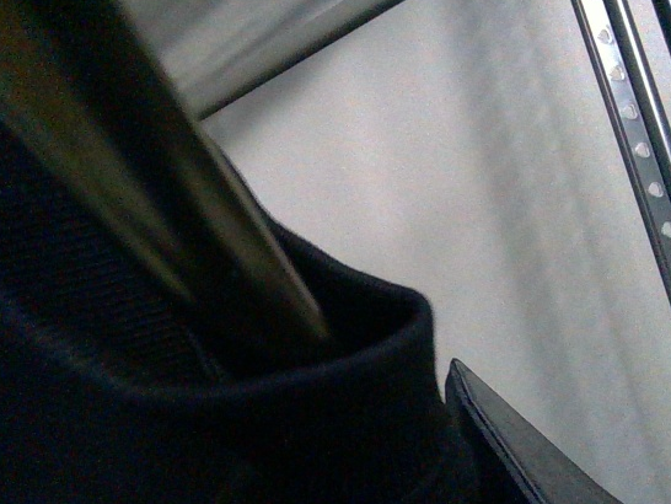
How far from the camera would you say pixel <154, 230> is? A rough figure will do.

Approximately 3 inches

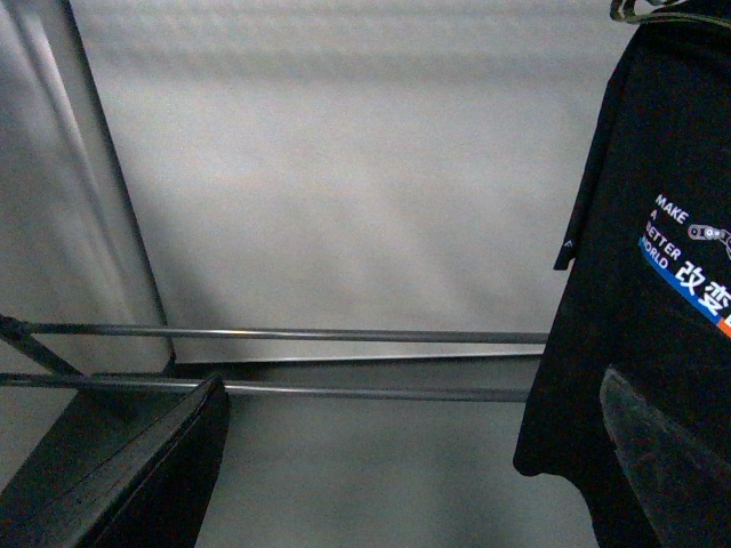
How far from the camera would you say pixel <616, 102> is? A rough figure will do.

Approximately 21 inches

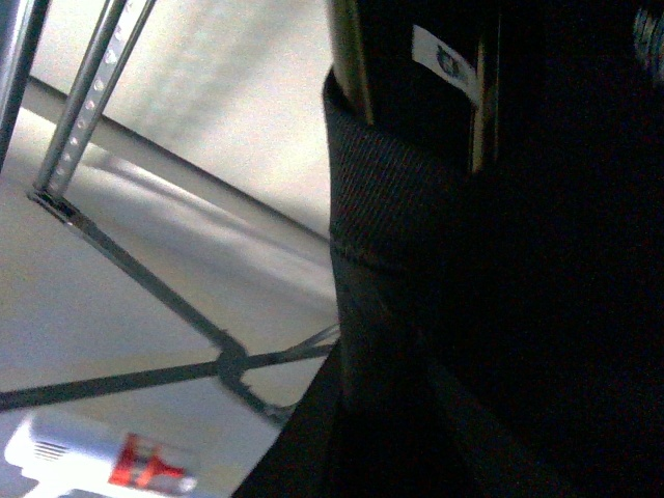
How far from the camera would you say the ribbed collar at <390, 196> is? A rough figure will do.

Approximately 3 inches

